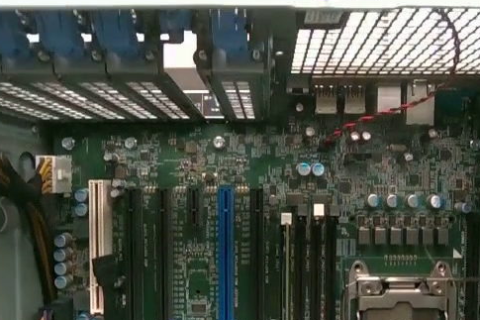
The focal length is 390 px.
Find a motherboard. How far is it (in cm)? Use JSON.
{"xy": [241, 229], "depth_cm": 26.0}
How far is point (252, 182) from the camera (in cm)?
25.9
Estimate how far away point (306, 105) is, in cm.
25.4
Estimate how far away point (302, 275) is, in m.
0.259
